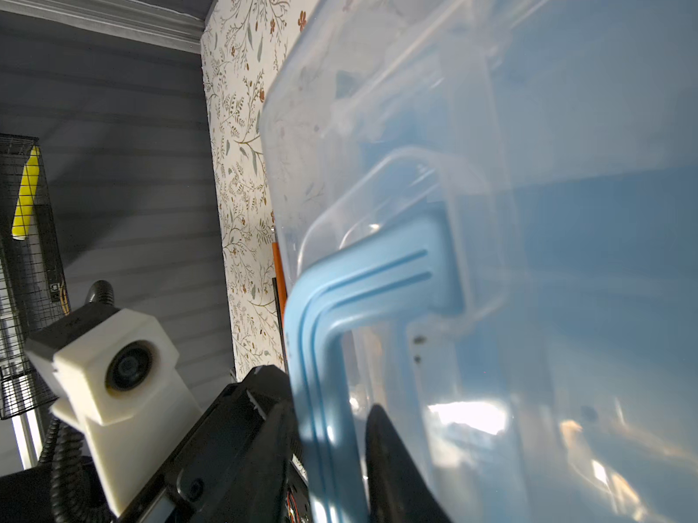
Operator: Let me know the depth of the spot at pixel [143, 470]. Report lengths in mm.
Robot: 132 mm from the camera.
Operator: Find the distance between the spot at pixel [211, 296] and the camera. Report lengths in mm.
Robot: I'd estimate 683 mm.
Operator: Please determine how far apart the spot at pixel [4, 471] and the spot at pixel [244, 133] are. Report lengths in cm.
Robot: They're about 71.0 cm apart.
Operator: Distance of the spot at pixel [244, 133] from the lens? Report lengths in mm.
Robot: It's about 446 mm away.
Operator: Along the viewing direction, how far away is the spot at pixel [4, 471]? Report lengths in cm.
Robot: The spot at pixel [4, 471] sits about 48.8 cm away.
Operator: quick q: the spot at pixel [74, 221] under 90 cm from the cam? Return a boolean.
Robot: True
